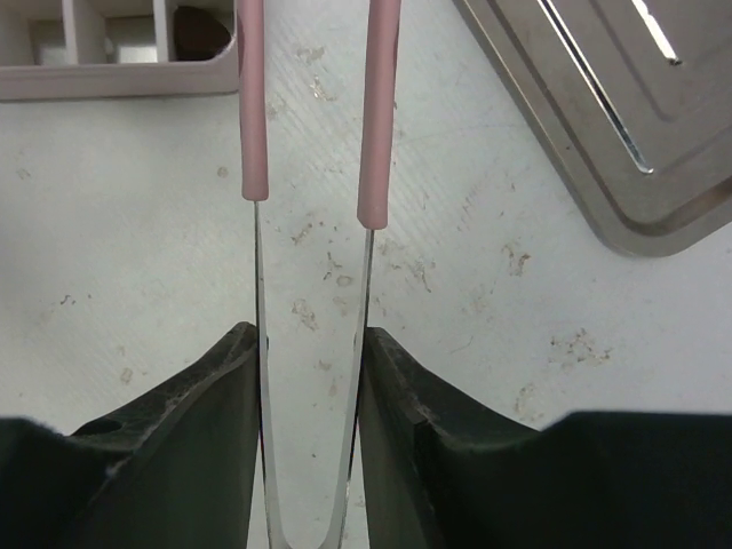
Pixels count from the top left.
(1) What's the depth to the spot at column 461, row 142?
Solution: 303 mm.
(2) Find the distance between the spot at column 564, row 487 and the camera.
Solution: 35 mm.
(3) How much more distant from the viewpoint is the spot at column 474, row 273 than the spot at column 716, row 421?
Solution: 275 mm.
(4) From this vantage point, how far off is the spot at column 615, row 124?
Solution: 306 mm.
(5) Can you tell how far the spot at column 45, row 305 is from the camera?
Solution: 298 mm.
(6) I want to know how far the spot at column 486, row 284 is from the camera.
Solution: 313 mm.
